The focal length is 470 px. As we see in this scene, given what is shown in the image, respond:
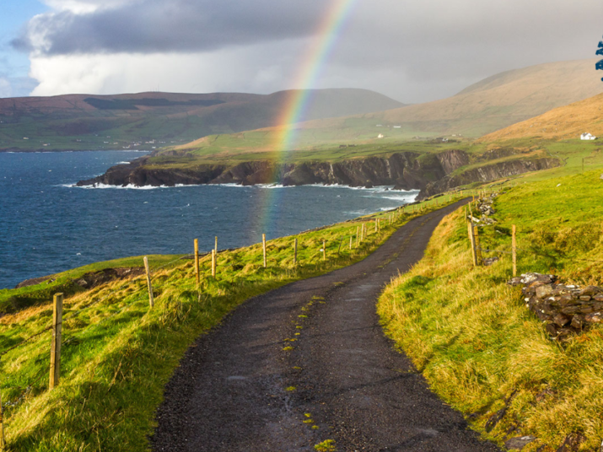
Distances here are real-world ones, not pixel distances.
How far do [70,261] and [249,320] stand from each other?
6782 cm

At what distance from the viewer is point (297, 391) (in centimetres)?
1211

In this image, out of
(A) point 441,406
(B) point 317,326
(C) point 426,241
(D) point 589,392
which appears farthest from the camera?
(C) point 426,241

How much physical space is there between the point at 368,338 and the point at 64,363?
9926 millimetres

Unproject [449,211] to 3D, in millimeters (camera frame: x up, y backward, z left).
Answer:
(2435, -80383, -24824)

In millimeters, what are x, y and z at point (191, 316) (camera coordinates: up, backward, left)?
(-3471, -17828, 4201)

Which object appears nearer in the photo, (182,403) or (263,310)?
(182,403)

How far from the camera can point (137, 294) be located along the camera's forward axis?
2740cm

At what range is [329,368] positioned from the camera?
13.8 m

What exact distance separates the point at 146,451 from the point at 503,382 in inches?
327

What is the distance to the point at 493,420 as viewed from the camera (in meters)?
10.4

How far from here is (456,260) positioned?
1047 inches

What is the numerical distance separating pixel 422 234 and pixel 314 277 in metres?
28.0

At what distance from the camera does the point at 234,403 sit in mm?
11357

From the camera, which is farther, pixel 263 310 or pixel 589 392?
pixel 263 310

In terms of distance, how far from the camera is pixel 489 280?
19659 millimetres

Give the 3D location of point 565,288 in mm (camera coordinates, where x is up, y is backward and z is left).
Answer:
(-1820, -13955, -7594)

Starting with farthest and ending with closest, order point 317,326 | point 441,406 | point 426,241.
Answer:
point 426,241
point 317,326
point 441,406

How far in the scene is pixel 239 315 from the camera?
64.3ft

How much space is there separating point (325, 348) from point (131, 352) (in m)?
6.07

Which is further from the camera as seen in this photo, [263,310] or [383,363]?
[263,310]

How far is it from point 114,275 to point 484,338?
1988 inches

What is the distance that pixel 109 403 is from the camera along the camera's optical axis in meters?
10.4
